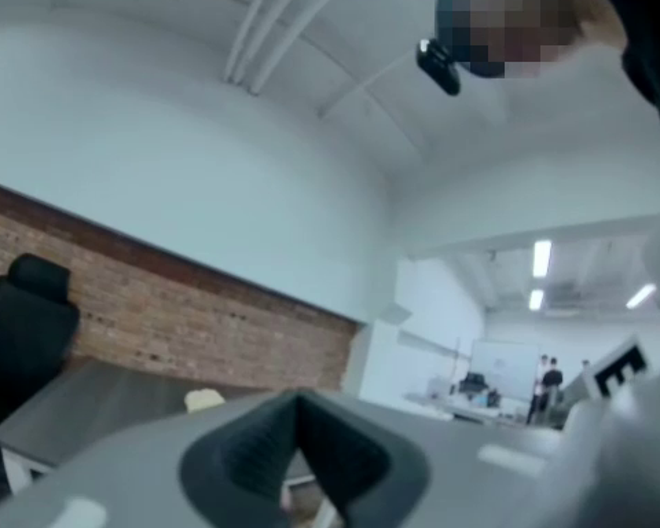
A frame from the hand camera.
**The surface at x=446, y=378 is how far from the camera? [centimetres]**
212.4cm

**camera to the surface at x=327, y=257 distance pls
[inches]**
59.0in

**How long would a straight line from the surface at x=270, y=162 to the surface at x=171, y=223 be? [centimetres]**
75.5cm

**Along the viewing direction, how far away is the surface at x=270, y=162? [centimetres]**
128.7cm

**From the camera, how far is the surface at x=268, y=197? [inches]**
49.0in

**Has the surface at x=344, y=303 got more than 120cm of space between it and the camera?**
yes

